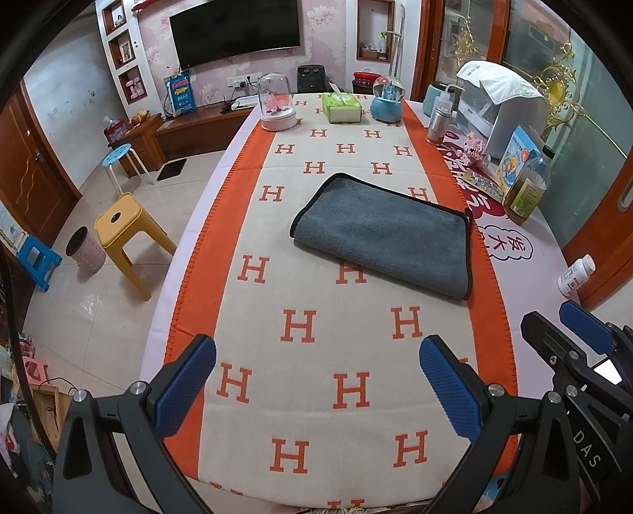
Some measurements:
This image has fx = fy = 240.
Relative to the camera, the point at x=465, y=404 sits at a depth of 6.3 cm.
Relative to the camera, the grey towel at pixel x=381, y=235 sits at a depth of 37.8 cm.
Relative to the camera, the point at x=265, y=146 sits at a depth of 56.4 cm.
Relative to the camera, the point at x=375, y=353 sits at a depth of 29.6 cm.
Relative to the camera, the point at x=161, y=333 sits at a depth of 31.4 cm.
